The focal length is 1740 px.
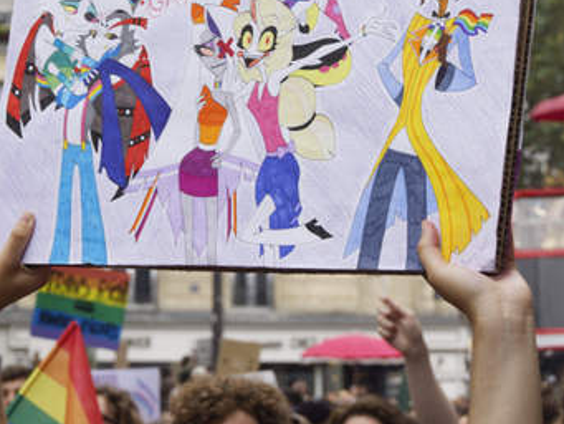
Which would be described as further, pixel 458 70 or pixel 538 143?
pixel 538 143

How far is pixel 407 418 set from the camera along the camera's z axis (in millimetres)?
6265

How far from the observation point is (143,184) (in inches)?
130

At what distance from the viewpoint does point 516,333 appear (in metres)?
2.52

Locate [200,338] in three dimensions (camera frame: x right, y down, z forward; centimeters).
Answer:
(-177, 276, 3817)

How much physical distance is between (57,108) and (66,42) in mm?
144

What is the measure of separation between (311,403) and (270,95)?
9.73 metres

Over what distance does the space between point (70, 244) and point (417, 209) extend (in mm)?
717

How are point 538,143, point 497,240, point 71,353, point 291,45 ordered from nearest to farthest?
point 497,240
point 291,45
point 71,353
point 538,143

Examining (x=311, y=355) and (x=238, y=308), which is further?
(x=238, y=308)

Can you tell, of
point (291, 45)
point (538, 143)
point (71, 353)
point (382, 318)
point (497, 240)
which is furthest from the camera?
point (538, 143)

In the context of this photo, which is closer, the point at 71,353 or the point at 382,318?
the point at 382,318

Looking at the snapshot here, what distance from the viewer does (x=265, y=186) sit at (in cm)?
318

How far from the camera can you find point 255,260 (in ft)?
10.3

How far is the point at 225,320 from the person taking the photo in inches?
1514

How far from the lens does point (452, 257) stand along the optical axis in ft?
9.18

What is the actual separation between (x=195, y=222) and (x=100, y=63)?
43 centimetres

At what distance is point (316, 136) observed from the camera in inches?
123

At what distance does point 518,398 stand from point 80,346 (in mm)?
4395

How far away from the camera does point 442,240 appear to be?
9.29ft

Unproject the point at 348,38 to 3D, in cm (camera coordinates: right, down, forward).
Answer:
(12, -31, 314)

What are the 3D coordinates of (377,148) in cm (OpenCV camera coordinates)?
(17, -11, 302)

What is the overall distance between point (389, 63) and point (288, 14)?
29 centimetres
